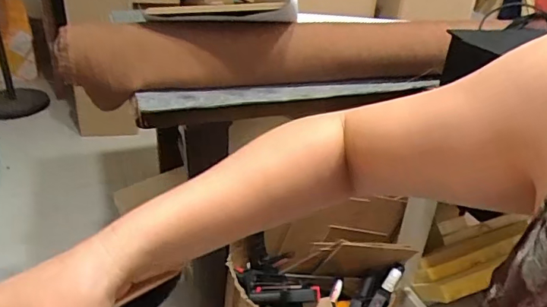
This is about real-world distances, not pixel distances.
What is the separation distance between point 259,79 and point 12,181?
1379 millimetres

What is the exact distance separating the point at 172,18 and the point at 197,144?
26.8 cm

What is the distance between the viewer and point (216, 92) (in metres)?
0.918

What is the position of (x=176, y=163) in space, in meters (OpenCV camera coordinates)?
(-0.323, 0.034, 1.556)

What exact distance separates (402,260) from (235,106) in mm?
586

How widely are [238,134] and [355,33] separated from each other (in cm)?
33.4

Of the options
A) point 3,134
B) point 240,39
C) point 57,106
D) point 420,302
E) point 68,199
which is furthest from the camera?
point 57,106

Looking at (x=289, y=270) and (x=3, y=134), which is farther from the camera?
(x=3, y=134)

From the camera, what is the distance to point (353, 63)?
1.029 m

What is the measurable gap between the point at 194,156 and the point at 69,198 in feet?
3.413

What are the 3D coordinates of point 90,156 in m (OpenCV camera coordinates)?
(-0.805, 0.015, 2.047)

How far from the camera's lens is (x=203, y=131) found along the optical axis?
3.215ft

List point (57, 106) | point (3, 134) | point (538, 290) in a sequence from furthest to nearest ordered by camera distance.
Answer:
point (57, 106), point (3, 134), point (538, 290)

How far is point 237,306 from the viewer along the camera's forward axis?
132.2 centimetres

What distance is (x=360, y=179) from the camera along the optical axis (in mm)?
382

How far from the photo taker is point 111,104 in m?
0.949

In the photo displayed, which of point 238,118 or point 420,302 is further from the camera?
point 420,302

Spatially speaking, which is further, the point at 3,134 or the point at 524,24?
the point at 3,134

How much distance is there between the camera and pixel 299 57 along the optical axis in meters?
1.007

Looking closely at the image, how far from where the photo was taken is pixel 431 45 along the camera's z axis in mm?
1122

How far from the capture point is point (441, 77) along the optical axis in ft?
3.330

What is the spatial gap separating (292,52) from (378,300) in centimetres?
61.1

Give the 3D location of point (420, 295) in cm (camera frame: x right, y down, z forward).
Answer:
(38.4, 37.1, 122.0)
